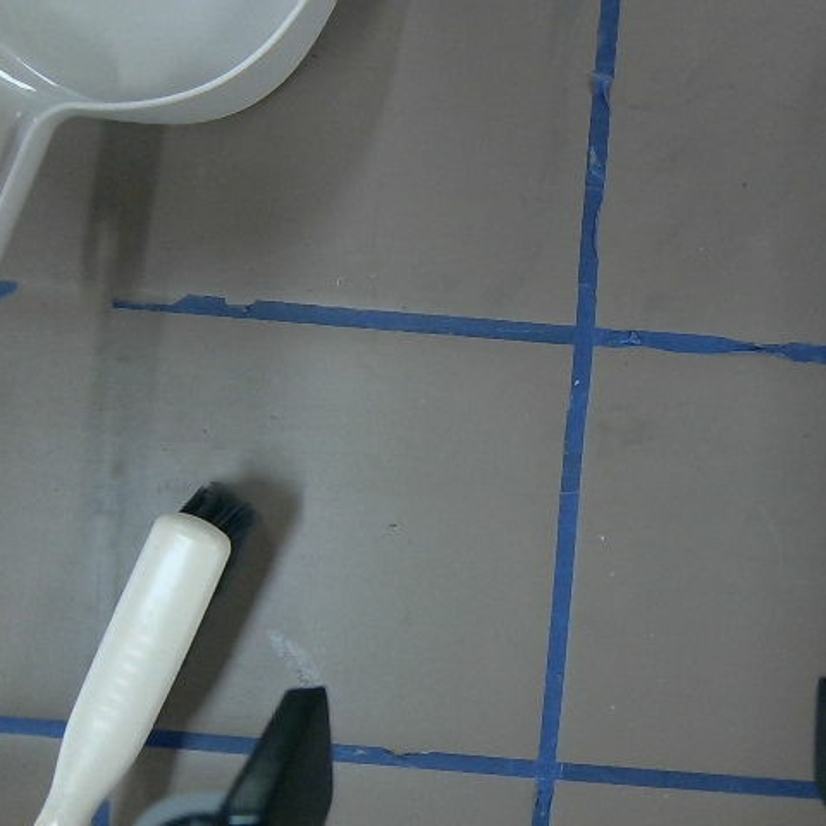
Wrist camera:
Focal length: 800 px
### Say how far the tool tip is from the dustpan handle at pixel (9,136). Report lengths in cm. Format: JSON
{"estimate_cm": 35.5}

